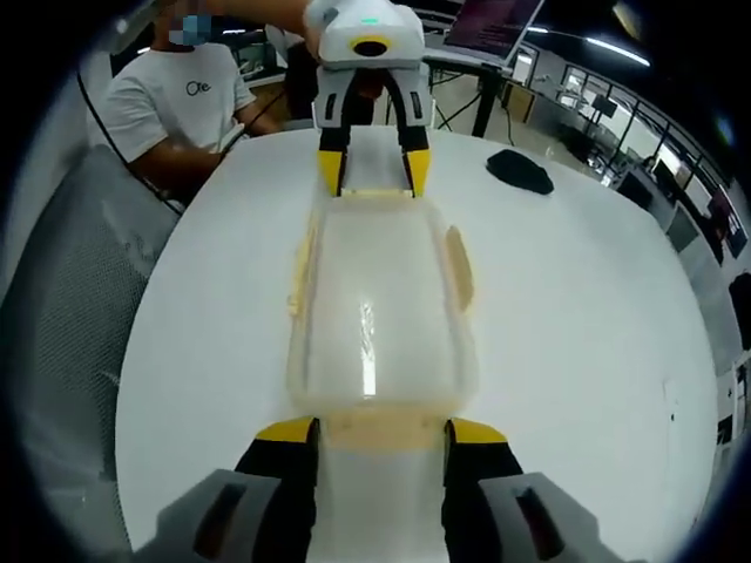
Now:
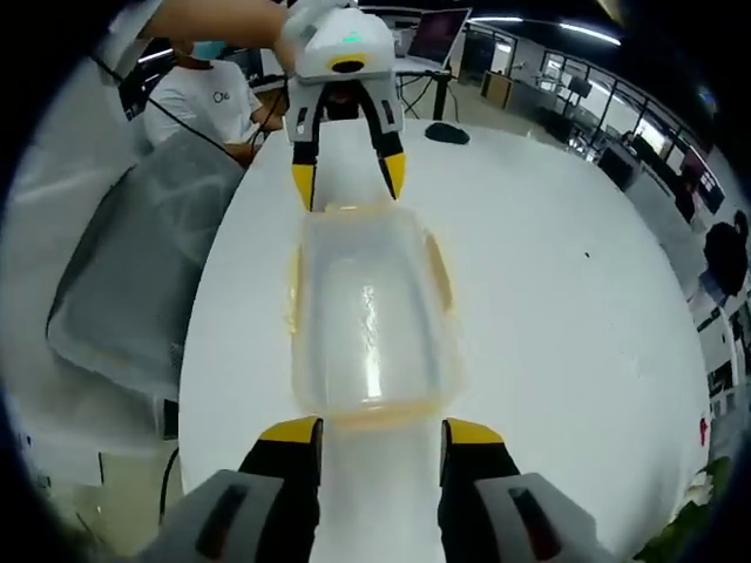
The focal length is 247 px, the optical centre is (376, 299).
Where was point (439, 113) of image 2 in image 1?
[483, 125]
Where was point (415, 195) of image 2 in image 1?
[495, 357]
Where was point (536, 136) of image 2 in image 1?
[556, 153]
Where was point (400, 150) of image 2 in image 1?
moved
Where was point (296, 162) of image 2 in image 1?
moved
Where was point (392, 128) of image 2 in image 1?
moved
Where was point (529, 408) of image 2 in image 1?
out of view
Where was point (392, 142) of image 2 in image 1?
moved
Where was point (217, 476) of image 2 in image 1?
on the gripper
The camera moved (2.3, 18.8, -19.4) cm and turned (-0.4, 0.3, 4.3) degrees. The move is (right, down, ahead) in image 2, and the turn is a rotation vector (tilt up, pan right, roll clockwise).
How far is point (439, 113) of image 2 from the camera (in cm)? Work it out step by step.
Match in image 1: (483, 125)
Lens distortion: too large to triangulate
Estimated depth ≈ 70.8 cm
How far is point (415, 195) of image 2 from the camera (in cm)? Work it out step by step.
Match in image 1: (495, 357)
Lens distortion: too large to triangulate
Estimated depth ≈ 34.3 cm
